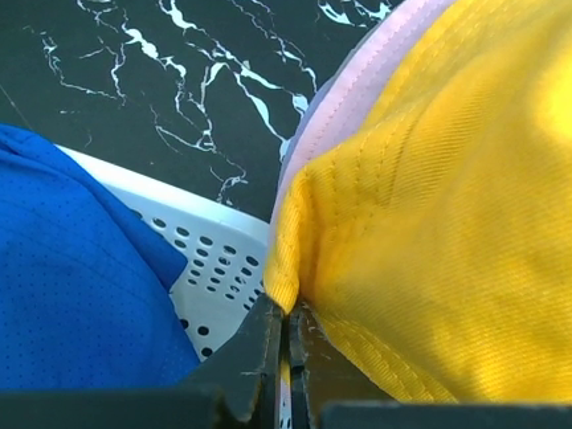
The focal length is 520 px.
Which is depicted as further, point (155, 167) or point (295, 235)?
point (155, 167)

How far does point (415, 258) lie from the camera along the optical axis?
118mm

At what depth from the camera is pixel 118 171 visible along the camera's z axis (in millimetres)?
227

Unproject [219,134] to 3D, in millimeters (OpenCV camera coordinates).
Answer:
(-43, -52, 340)

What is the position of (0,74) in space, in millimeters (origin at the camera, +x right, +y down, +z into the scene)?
(-181, -88, 334)

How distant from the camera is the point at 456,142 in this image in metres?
0.124

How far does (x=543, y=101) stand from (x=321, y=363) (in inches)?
2.81

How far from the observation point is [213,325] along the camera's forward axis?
0.285 metres

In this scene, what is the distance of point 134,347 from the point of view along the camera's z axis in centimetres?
22.0

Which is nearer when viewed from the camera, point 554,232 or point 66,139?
point 554,232

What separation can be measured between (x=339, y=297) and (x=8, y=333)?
12.9 cm

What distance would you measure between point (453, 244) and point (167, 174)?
0.240 m

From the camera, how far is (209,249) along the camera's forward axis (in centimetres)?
24.5

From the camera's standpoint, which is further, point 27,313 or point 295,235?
point 27,313

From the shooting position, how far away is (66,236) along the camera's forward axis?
0.203m

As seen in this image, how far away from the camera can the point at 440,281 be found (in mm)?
112

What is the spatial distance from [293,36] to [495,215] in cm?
30.3
